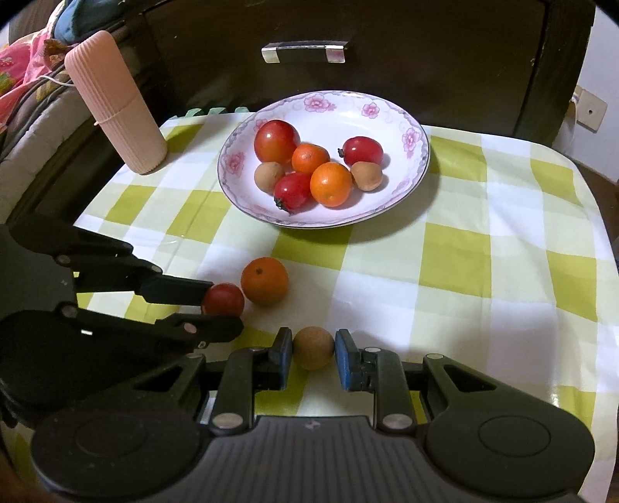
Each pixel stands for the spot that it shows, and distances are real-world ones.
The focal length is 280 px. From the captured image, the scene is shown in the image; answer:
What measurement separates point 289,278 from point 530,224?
21.1cm

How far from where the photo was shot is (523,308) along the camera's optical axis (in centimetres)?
16.6

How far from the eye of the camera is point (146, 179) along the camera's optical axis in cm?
30.1

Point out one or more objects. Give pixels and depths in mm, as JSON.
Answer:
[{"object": "white plate", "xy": [416, 155], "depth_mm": 218}, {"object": "little brown fruit", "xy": [312, 347], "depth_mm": 150}, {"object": "yellow checked tablecloth", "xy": [484, 271], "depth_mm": 189}, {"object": "pink ribbed cup", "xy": [116, 105], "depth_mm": 213}]

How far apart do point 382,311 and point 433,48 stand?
0.804 ft

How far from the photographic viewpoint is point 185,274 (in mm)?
227

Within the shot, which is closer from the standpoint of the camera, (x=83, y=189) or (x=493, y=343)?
(x=493, y=343)

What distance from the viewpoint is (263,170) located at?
0.737 feet

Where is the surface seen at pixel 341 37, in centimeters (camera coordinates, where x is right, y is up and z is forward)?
(2.9, 23.1, 21.9)

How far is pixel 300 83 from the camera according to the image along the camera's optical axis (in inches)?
11.22

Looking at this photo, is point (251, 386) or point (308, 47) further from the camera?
point (308, 47)

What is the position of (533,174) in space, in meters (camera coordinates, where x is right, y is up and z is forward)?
(0.220, 0.094, 0.213)

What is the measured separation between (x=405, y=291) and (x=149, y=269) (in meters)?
0.170

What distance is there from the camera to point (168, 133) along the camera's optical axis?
34.4 cm

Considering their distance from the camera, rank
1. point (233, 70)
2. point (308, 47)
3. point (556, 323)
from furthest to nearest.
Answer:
point (233, 70)
point (308, 47)
point (556, 323)

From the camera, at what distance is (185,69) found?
11.92 inches

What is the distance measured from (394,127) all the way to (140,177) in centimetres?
30.5

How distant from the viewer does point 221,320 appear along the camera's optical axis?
16.2cm
